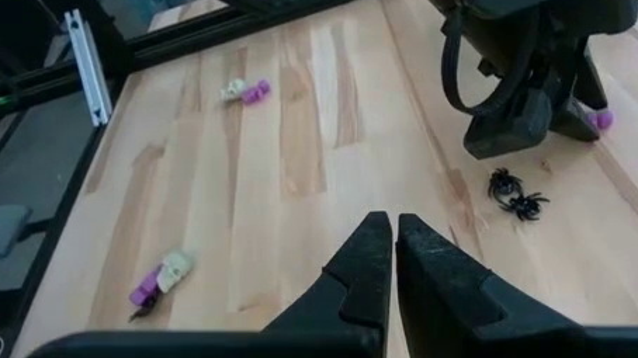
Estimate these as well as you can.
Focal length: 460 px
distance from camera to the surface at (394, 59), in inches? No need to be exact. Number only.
19
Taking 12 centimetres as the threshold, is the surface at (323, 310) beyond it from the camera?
no
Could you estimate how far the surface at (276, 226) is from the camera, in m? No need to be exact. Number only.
0.38
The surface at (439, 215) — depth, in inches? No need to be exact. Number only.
13
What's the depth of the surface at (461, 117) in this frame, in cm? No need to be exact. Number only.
40
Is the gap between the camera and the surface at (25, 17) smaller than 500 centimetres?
yes
